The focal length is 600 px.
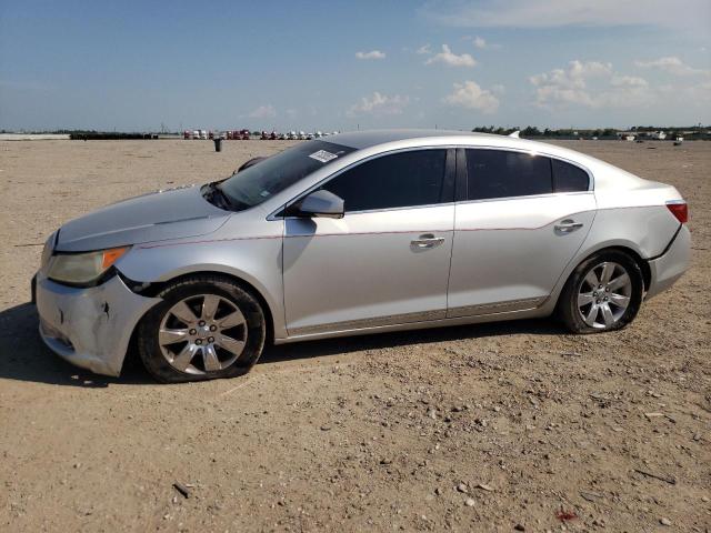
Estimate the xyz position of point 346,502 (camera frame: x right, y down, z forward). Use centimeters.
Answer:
(-4, 111, 285)

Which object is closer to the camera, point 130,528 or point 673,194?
point 130,528

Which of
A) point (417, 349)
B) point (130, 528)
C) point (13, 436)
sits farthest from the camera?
point (417, 349)

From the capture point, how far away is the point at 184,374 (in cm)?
398

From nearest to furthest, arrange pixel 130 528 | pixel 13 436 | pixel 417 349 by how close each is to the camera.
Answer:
pixel 130 528 < pixel 13 436 < pixel 417 349

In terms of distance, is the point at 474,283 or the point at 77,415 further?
the point at 474,283

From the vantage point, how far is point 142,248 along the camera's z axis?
3.81 metres

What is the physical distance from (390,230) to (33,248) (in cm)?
533

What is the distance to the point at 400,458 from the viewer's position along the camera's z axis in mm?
3225

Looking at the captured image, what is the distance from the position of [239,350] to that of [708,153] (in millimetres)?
39340

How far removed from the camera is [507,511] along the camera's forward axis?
2816 millimetres

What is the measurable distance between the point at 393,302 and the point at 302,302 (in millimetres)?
681

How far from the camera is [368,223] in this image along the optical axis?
4207 mm

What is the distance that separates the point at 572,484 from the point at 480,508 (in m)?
0.54

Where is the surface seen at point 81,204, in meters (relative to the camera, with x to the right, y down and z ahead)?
(-5.08, -1.14, 11.21)

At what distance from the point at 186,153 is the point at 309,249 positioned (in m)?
30.0

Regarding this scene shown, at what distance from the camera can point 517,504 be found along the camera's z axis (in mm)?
2863

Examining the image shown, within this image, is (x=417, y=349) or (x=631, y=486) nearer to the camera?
(x=631, y=486)

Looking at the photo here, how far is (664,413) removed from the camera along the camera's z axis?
12.4 feet

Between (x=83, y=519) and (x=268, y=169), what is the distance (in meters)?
2.94

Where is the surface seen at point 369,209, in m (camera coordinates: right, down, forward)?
(0.10, -0.40, 4.27)

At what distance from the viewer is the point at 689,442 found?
3445mm

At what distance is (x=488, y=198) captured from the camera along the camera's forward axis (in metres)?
4.58
